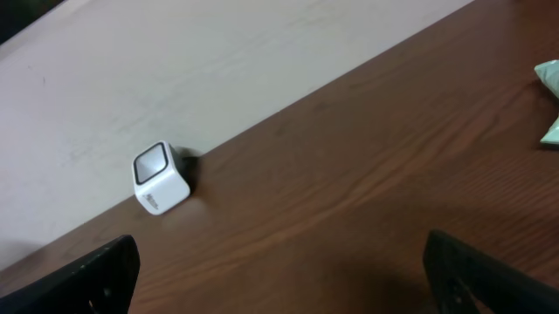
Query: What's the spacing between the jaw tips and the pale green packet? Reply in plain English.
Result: The separation between the fingertips and the pale green packet measures 0.291 m.
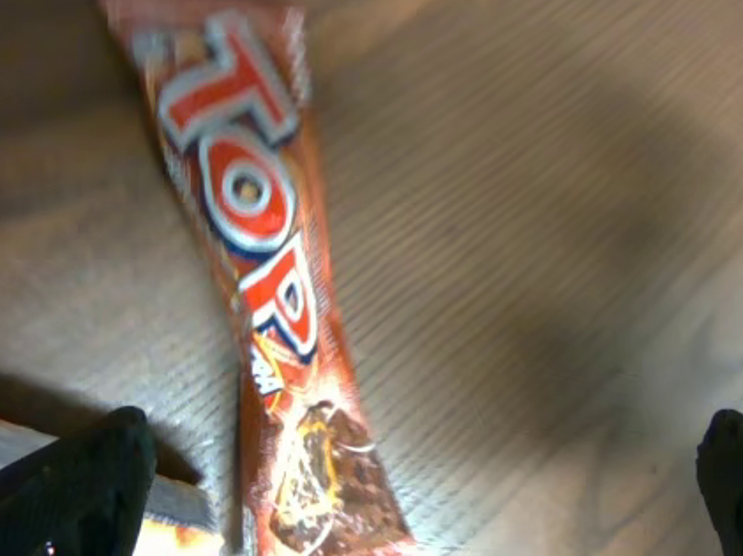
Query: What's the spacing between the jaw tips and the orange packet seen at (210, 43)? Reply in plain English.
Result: The separation between the fingertips and the orange packet seen at (210, 43) measures 0.106 m.
